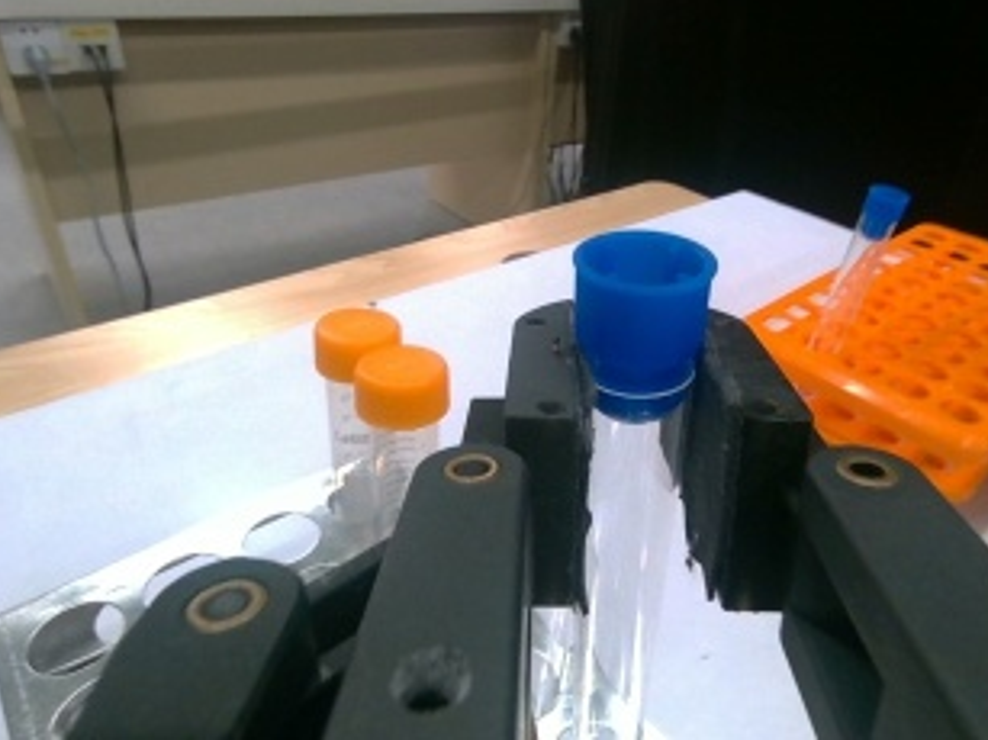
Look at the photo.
between the orange cap at (403, 371) and the blue cap at (654, 358) which is further from camera
A: the blue cap
B: the orange cap
B: the orange cap

The blue cap at (654, 358) less wide than 1.6 inches?
A: No
B: Yes
B: Yes

Figure out the length of the blue cap at (654, 358).
A: 1 inch
B: 2 inches
A: 1 inch

